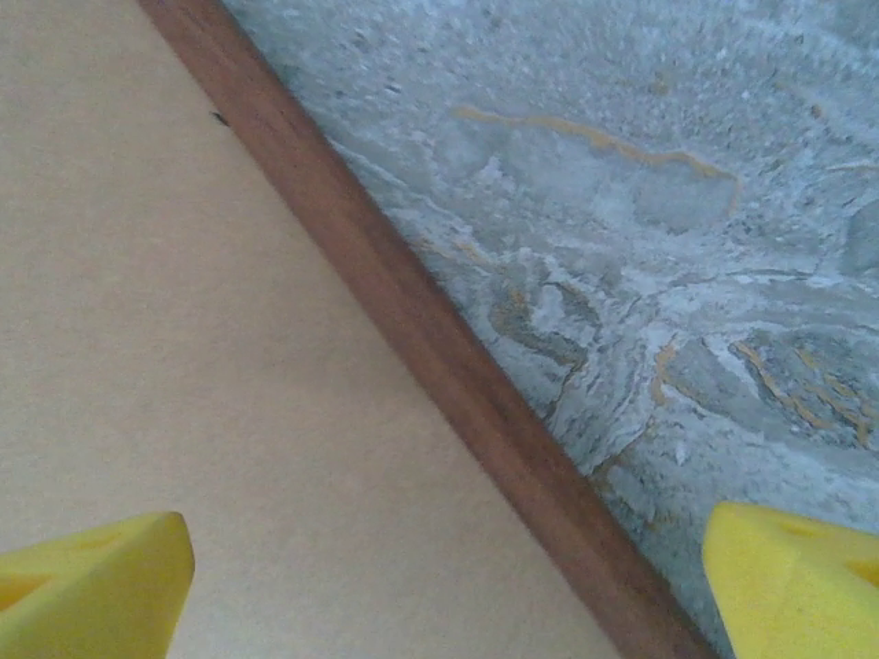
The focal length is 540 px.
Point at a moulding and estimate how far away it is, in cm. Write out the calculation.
Position in the image: (412, 309)
Edge pixels: (397, 352), (455, 309)
Apparent size = √((455 - 397)² + (352 - 309)²) = 72 px
Actual size ≈ 1.7 cm
Depth = focal length · actual size / apparent size = 540 · 1.7 / 72 = 12.8 cm
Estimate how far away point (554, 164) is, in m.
0.13
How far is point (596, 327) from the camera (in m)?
0.12
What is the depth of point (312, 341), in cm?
13.9
